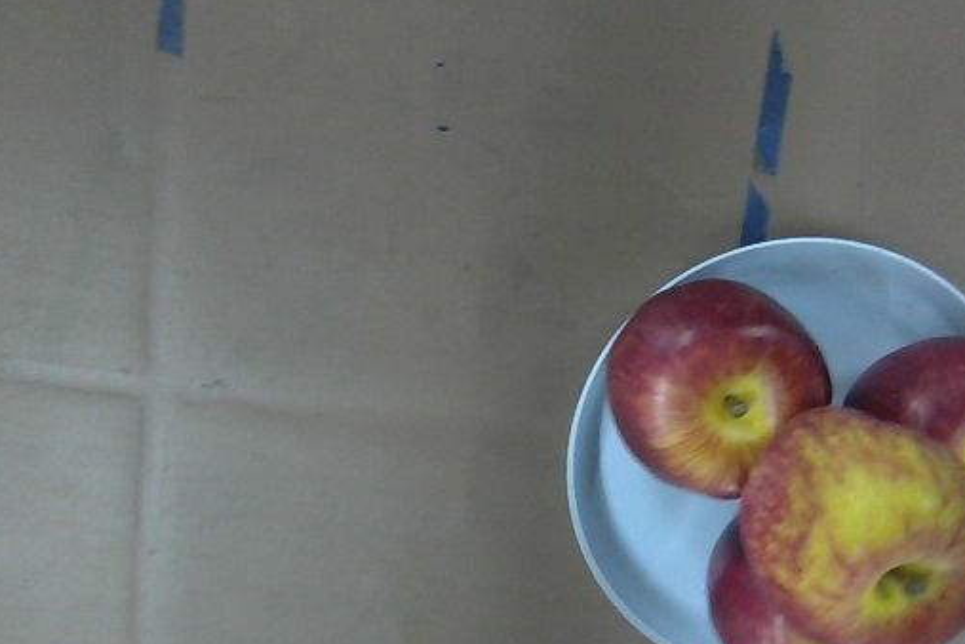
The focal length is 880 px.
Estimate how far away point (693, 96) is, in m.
0.342
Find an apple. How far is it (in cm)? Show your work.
Position in the image: (716, 364)
Endpoints: (636, 456), (780, 306)
Size in pixels = sqrt((780 - 636)**2 + (456 - 306)**2) = 208 px
Real size ~ 7.0 cm
Depth = focal length * real size / size in pixels = 880 * 7.0 / 208 = 29.6 cm
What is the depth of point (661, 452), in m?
0.298
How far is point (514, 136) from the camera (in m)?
0.345
